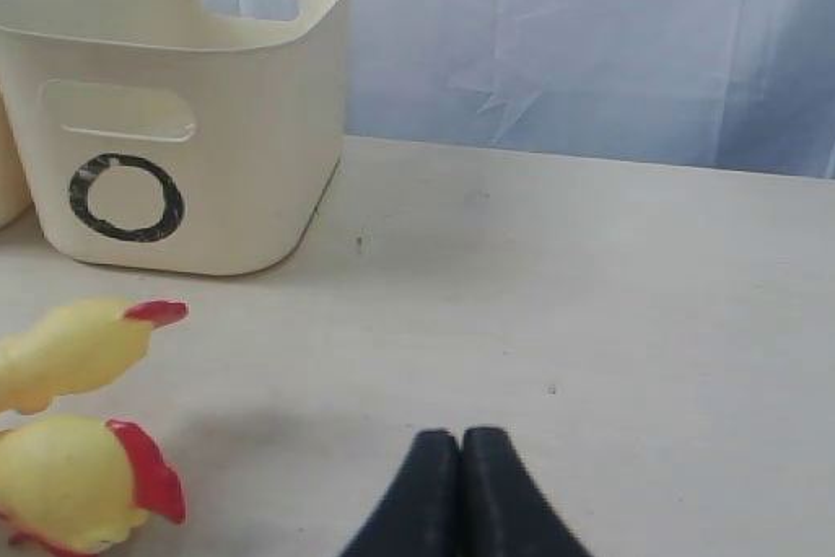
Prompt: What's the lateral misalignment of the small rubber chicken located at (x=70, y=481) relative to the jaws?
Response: left 5.5 inches

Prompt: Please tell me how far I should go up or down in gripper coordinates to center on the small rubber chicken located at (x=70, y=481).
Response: down 4.0 inches

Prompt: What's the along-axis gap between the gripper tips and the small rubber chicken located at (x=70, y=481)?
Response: ~5.9 inches

